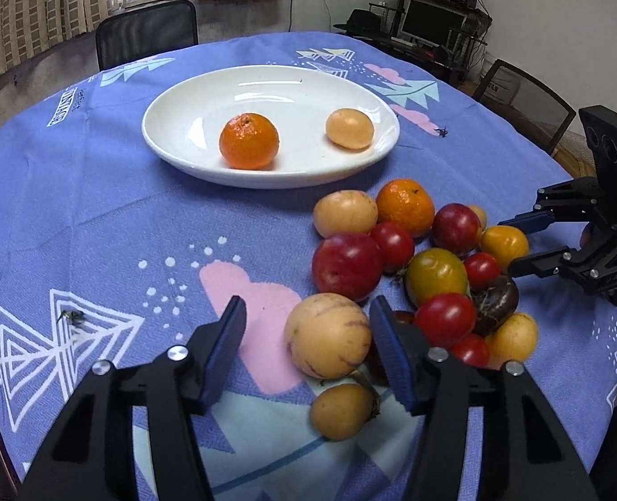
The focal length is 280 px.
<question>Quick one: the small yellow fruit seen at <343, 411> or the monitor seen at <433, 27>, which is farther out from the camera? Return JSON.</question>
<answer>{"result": "monitor"}</answer>
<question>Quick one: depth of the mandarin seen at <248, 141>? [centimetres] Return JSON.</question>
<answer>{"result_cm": 18.2}</answer>
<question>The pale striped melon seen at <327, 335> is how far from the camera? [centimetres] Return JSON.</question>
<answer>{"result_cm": 11.2}</answer>
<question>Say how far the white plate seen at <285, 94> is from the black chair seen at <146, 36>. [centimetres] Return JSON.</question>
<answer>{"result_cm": 93.9}</answer>
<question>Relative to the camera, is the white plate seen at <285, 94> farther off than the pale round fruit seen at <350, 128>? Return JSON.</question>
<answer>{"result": true}</answer>
